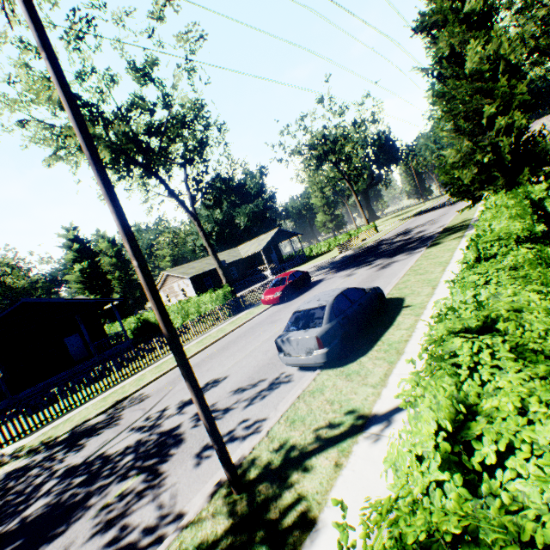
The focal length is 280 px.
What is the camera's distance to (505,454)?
97.3 inches

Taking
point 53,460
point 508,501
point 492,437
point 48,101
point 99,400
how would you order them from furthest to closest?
1. point 48,101
2. point 99,400
3. point 53,460
4. point 492,437
5. point 508,501

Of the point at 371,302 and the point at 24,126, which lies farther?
the point at 24,126

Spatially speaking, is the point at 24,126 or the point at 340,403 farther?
the point at 24,126

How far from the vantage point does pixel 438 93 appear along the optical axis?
18125 mm

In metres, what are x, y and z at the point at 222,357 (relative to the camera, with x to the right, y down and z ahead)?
(-2.35, 3.66, 12.25)

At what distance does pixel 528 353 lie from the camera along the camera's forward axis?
2418mm

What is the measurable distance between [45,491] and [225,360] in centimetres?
624

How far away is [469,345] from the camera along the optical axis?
2.54 meters

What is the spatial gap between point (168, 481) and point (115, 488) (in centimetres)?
148

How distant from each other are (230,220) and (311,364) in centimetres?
5671

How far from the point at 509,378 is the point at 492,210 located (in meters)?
10.5

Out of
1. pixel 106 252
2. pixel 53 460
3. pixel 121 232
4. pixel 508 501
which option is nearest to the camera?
pixel 508 501

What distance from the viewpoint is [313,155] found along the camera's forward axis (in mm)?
46562

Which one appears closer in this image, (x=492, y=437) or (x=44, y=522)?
(x=492, y=437)

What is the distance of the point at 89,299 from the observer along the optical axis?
20.8 metres

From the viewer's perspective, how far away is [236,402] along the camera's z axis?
7.66 m

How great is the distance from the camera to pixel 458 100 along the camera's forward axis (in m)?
17.6

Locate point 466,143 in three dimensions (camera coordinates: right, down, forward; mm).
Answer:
(13015, -8921, 18719)

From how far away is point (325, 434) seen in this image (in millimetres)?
4984

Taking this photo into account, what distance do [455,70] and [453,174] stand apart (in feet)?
20.5

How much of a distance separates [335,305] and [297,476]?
15.0ft

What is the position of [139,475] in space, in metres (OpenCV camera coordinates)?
(-3.01, 4.46, 6.11)
